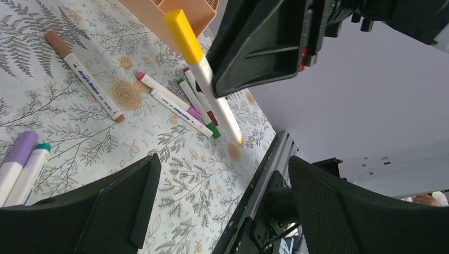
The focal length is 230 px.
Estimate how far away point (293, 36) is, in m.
0.18
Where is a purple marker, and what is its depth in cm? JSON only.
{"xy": [16, 159], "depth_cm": 18.0}
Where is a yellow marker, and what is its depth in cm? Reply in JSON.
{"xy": [180, 28], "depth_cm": 12.5}
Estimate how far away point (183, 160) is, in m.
0.33
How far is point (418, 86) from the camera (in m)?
0.56
